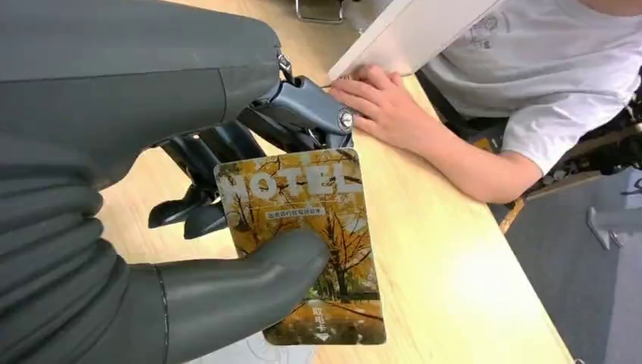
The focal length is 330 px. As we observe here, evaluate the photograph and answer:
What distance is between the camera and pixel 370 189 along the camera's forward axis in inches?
16.11

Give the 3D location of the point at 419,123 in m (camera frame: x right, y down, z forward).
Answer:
(0.130, -0.080, 0.427)

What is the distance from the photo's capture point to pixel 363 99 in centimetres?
41.4

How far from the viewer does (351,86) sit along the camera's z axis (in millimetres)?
412

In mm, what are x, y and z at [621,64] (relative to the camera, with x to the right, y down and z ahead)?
(406, -162, 439)

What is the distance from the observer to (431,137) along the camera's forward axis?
433mm

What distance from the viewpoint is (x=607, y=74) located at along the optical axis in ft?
1.462

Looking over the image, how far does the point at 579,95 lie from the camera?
0.462 metres

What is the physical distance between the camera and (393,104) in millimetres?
418

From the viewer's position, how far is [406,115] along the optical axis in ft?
1.386

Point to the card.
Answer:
(350,262)
